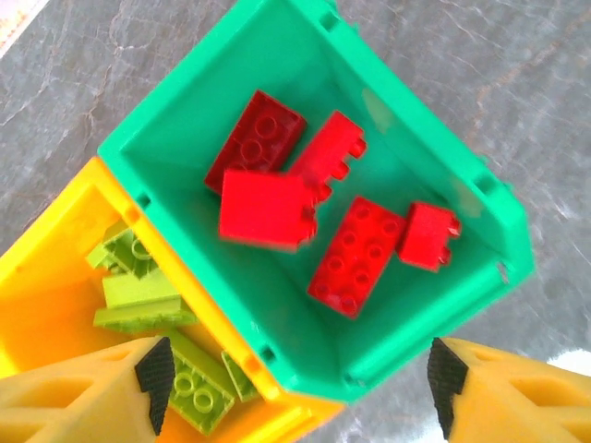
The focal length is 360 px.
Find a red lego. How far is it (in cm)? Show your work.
Position in the image: (268, 131)
Opposite edges: (229, 136), (280, 166)
Span in pixels = sqrt((280 - 229)**2 + (166 - 136)**2) = 59 px
Physical span ~ 3.4 cm
Distance = focal length * physical span / span in pixels = 360 * 3.4 / 59 = 20.7 cm
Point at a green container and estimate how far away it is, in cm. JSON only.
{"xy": [292, 50], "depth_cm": 18.1}
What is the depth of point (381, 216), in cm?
19.9
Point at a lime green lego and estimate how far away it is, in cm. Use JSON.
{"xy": [201, 397], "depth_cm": 22.8}
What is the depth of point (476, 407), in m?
0.071
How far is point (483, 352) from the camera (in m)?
0.080
